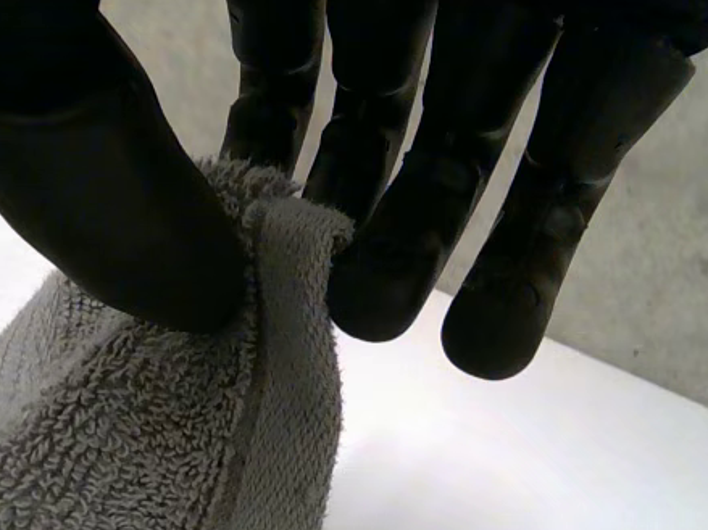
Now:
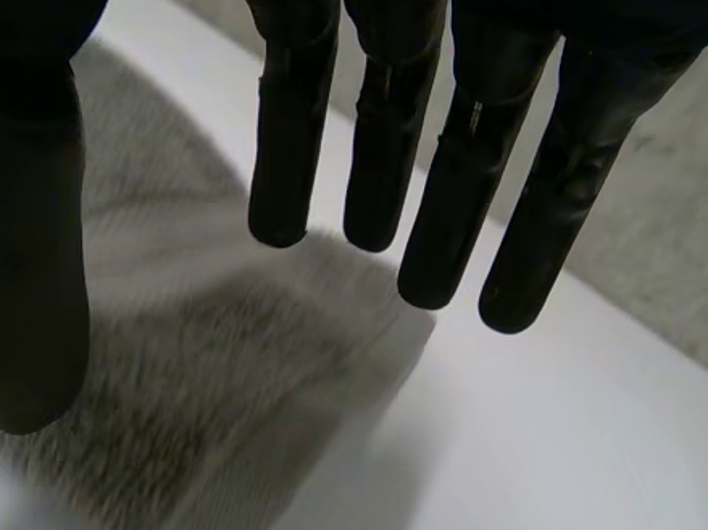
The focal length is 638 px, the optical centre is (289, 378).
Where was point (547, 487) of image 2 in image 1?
out of view
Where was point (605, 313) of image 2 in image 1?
out of view
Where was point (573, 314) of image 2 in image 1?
[680, 439]
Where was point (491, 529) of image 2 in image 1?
out of view
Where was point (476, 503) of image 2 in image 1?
out of view
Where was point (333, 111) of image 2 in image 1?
hidden
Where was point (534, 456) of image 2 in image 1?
out of view
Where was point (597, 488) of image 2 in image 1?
out of view
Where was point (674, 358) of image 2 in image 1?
out of view
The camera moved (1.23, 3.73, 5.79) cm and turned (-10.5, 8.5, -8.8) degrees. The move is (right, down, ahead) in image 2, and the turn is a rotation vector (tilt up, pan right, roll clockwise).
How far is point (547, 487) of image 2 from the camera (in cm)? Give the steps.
Match in image 1: out of view, so can't triangulate
Estimated depth ≈ 24.5 cm
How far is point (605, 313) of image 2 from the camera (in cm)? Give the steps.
Match in image 1: out of view, so can't triangulate
Estimated depth ≈ 46.4 cm
